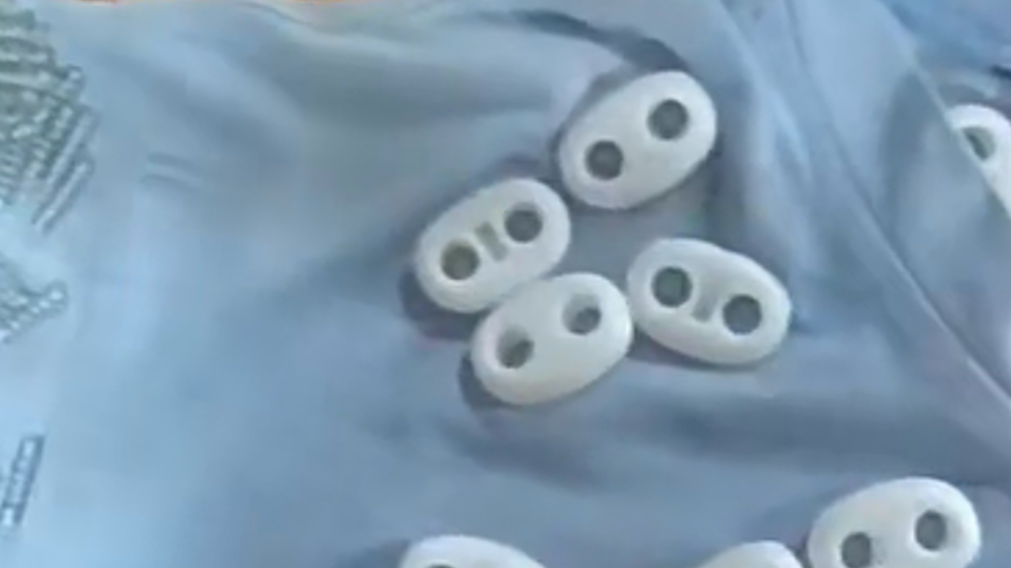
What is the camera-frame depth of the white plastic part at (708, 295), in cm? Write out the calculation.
Edge pixels: (628, 305), (792, 305)
Actual span parallel to the image plane ≈ 2.2 cm
Apparent span = 792 − 628 = 164 px
Focal length ≈ 1540 px
Distance = focal length × actual span / apparent span = 1540 × 2.2 / 164 = 20.7 cm
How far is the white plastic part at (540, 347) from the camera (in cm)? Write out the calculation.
Edge pixels: (471, 337), (633, 337)
Actual span parallel to the image plane ≈ 2.2 cm
Apparent span = 633 − 471 = 162 px
Distance = focal length × actual span / apparent span = 1540 × 2.2 / 162 = 20.9 cm
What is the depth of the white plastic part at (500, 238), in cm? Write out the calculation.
Edge pixels: (418, 287), (564, 200)
Actual span parallel to the image plane ≈ 2.3 cm
Apparent span = √((564 − 418)² + (287 − 200)²) = 170 px
Distance = focal length × actual span / apparent span = 1540 × 2.3 / 170 = 20.8 cm
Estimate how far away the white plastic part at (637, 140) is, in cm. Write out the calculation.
Edge pixels: (559, 142), (716, 142)
Actual span parallel to the image plane ≈ 2.1 cm
Apparent span = 716 − 559 = 157 px
Distance = focal length × actual span / apparent span = 1540 × 2.1 / 157 = 20.6 cm
